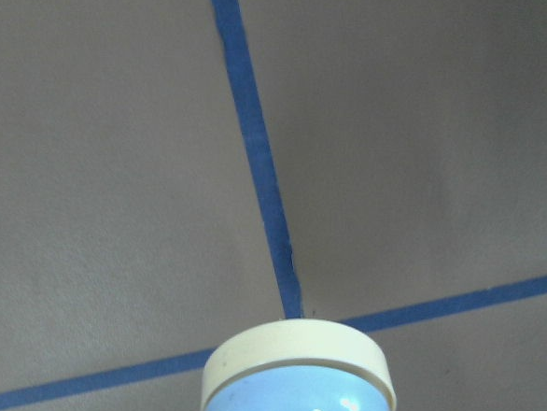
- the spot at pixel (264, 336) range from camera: 0.13 meters
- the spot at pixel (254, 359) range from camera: 0.13 meters
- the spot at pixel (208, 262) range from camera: 0.20 meters
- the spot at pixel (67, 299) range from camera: 0.21 meters
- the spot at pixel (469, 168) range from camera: 0.20 meters
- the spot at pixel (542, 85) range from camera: 0.19 meters
